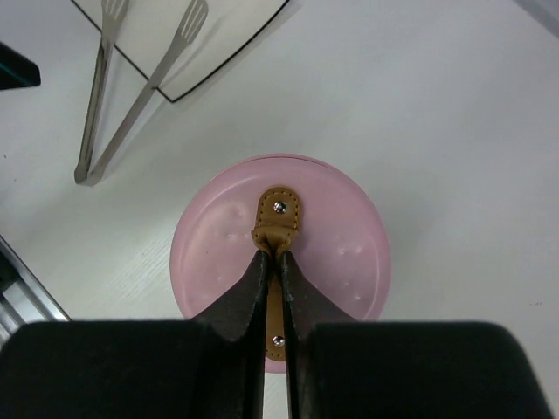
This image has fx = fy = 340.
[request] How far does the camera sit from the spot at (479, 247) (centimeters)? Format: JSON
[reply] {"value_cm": 41.6}
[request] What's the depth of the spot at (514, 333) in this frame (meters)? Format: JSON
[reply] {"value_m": 0.402}
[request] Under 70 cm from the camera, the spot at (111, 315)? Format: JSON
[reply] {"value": true}
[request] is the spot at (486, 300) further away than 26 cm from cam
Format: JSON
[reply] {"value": true}
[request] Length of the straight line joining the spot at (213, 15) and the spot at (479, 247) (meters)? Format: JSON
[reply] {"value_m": 0.455}
